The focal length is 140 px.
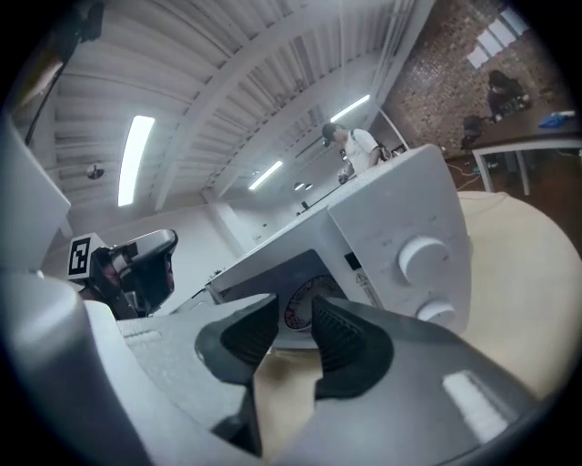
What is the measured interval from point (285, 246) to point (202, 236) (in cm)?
331.4

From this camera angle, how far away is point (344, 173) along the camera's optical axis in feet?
4.674

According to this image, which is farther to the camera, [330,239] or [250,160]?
[250,160]

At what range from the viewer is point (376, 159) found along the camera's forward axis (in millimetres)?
1081

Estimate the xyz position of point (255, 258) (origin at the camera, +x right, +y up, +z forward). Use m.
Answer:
(-0.052, -0.039, 0.181)

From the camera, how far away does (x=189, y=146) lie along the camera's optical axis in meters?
1.452

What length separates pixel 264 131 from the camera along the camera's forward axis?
248.7 centimetres

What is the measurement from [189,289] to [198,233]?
124.4 cm

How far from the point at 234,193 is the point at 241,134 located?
89.49 inches

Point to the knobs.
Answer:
(423, 258)

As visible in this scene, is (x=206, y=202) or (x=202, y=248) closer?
(x=202, y=248)

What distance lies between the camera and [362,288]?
4.99 inches

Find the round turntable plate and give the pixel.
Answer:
(300, 305)

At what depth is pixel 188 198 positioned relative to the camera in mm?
2825

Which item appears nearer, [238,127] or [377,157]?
[377,157]

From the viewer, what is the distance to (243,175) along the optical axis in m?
3.840

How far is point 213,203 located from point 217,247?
44.43 inches

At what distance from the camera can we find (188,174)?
2288mm

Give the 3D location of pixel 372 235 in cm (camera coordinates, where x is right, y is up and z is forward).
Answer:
(6.0, -0.4, 9.8)
